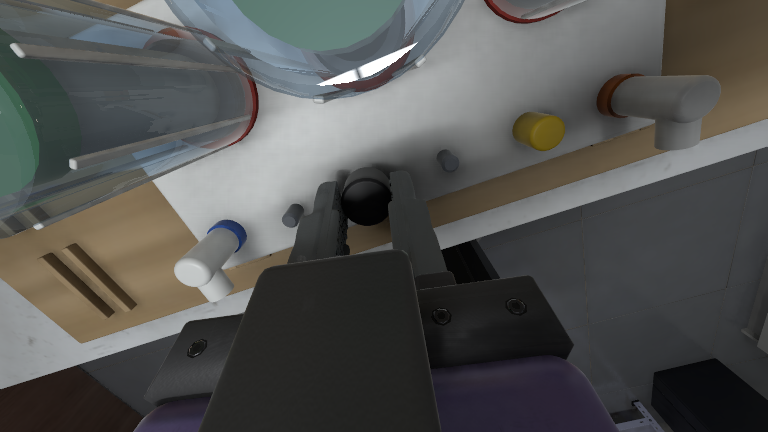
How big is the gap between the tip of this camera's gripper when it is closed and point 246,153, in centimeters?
7.7

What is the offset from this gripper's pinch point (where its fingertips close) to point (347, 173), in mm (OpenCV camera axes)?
(-13, -16, 14)

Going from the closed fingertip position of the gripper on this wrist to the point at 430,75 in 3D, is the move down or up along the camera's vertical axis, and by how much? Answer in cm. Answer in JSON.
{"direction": "up", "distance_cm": 6.5}

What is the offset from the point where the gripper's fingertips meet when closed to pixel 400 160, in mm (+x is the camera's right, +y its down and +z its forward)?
(19, -23, 11)

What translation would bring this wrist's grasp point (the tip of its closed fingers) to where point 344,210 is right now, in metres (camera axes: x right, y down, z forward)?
(-0.012, 0.008, -0.008)

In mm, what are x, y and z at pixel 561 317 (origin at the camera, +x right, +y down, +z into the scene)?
(837, 479, 1312)

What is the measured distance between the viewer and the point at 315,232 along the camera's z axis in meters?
0.115

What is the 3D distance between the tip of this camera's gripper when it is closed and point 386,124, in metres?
0.043

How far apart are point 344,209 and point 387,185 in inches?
1.04

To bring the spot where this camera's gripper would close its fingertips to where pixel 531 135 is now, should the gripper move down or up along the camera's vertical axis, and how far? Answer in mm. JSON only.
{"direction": "up", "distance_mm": 31}

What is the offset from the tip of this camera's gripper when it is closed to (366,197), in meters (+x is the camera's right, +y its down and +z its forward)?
(0.000, 0.001, -0.011)

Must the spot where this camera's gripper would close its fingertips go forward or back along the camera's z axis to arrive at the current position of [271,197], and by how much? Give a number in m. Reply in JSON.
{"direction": "forward", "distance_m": 0.020}

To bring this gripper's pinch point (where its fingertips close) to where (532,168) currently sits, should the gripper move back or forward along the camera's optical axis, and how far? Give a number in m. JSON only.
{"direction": "forward", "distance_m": 0.042}

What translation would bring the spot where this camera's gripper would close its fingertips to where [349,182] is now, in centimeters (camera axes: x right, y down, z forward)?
(-0.9, -0.7, -1.1)

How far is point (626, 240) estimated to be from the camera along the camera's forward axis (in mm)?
1133

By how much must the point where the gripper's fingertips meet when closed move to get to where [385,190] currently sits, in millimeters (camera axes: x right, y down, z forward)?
(10, -3, -13)

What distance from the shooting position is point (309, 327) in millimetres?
45

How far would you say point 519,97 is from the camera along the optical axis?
0.509 ft

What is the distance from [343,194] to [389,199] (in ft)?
0.080

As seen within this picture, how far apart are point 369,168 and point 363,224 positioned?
3.3 cm
